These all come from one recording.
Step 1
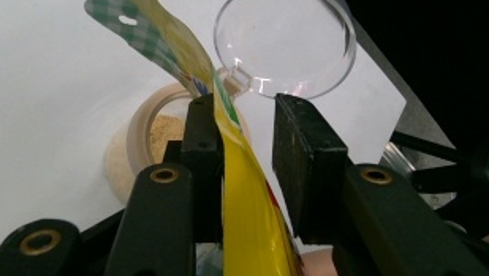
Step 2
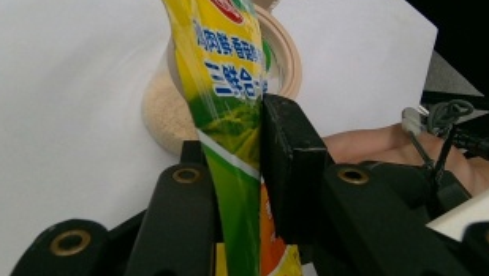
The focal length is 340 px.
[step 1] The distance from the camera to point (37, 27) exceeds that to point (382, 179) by 181 mm.
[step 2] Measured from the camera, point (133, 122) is 248 mm away.
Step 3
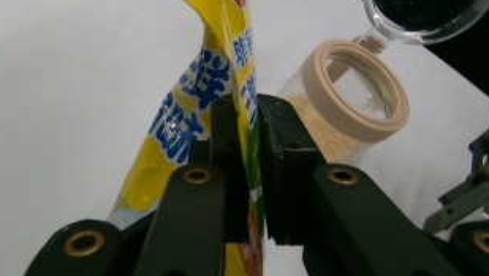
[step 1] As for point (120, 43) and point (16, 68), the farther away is point (120, 43).
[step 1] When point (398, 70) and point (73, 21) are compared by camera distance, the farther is point (398, 70).
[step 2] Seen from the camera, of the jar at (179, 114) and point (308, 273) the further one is point (308, 273).
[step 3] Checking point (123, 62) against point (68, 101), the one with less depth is point (68, 101).
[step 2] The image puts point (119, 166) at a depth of 234 mm.
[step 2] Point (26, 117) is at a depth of 215 mm.
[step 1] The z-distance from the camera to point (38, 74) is 252 mm.
